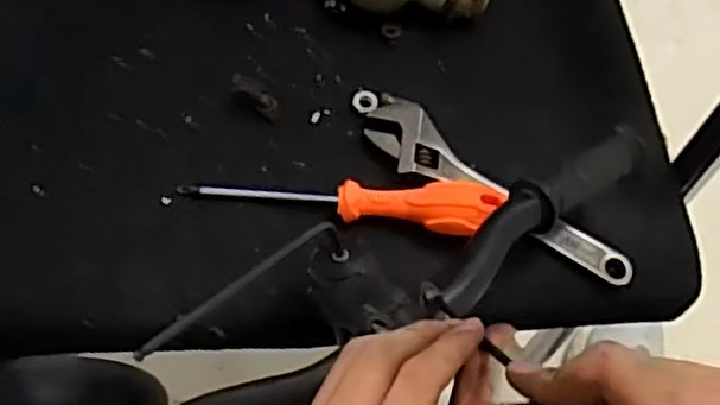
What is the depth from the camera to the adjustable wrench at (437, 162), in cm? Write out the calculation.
Opposite edges: (352, 95), (613, 286)
True size parallel to the image plane ≈ 20.7 cm
Size in pixels = √((613 - 352)² + (286 - 95)²) = 323 px
Focal length ≈ 810 px
Distance = focal length · true size / size in pixels = 810 · 20.7 / 323 = 51.9 cm
